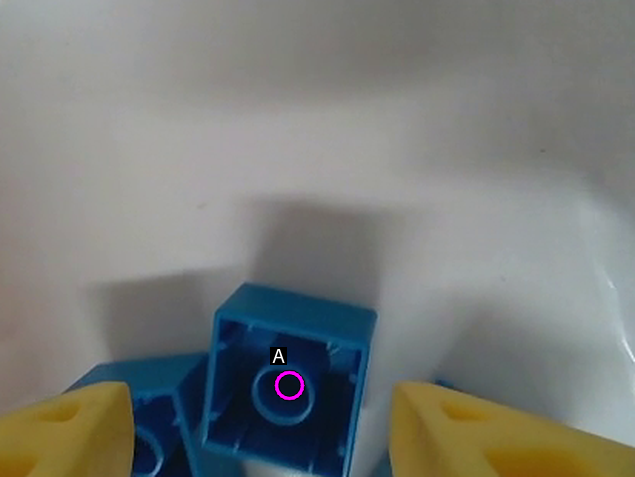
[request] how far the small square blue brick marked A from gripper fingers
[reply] Distance from the claw tips to the small square blue brick marked A is estimated at 1.4 inches.
